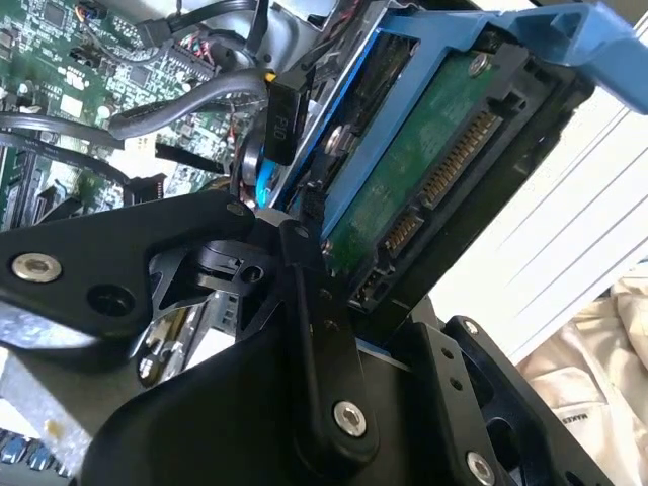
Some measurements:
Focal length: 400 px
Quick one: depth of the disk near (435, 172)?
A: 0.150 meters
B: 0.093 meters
B
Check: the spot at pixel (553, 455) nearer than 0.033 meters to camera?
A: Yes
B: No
B
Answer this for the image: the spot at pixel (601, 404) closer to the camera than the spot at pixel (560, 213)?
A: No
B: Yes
A
